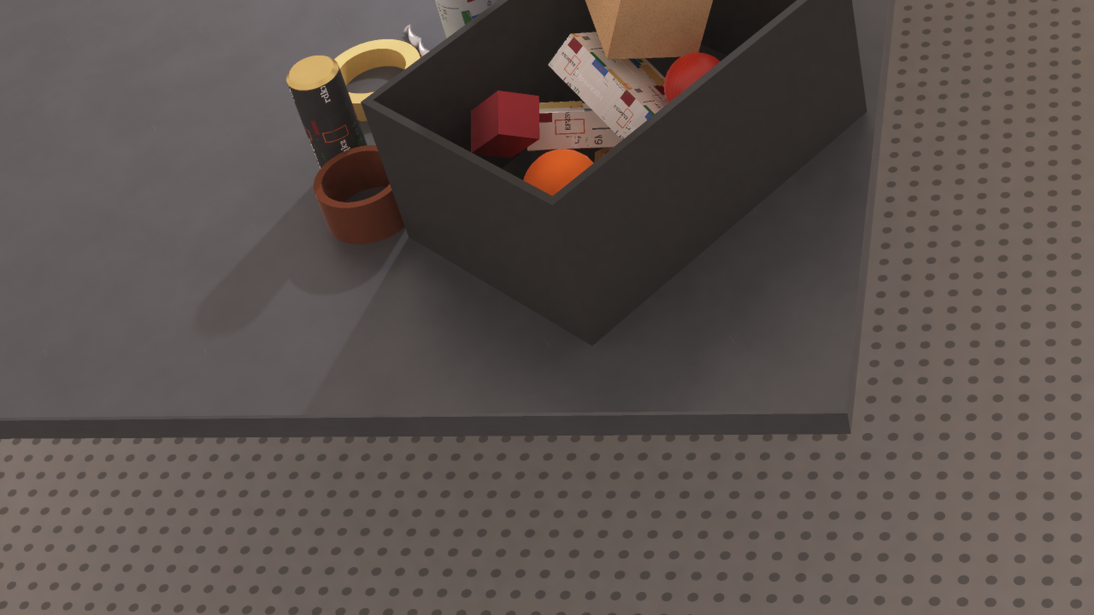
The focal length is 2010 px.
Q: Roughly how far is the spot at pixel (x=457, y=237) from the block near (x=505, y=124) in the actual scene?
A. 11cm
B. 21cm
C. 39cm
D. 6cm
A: A
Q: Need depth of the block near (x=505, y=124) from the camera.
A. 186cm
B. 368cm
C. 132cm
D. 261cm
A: A
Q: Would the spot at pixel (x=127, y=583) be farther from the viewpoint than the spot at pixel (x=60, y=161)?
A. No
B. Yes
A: B
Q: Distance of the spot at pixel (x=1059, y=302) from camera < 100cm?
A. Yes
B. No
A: B
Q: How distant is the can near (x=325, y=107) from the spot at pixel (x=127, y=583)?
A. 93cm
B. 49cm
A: A
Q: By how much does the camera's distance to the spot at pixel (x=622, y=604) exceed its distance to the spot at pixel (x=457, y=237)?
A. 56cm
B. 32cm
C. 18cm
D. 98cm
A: A
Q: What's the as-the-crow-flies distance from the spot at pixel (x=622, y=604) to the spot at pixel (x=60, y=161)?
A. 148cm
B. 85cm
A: B
